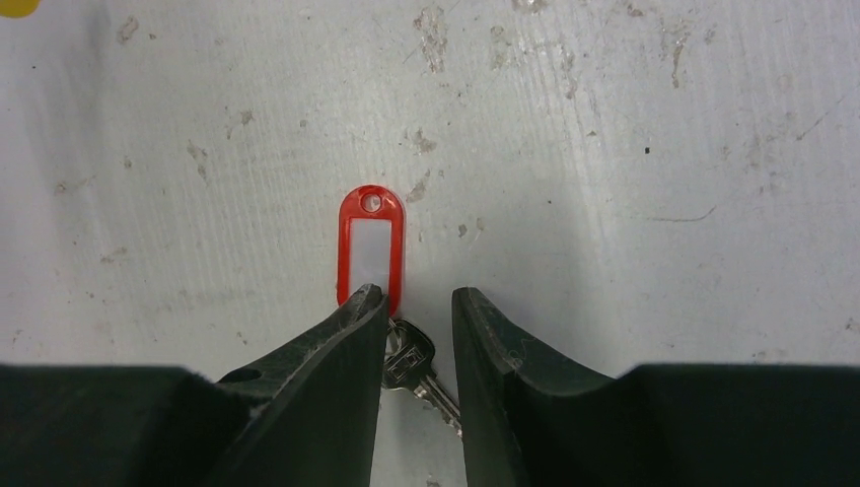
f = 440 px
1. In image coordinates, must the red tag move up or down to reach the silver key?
down
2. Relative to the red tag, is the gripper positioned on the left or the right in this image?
right
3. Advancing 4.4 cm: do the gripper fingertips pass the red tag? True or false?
true
